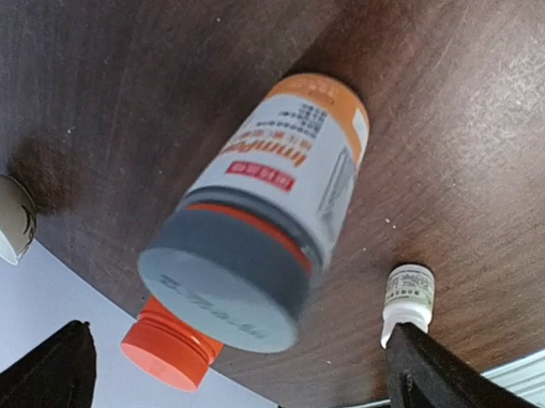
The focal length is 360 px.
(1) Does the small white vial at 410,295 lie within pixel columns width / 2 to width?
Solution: yes
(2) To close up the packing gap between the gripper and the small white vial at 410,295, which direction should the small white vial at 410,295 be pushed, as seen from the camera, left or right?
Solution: left
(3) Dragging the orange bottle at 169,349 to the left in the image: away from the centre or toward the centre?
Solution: away from the centre
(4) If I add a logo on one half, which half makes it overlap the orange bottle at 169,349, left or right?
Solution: left
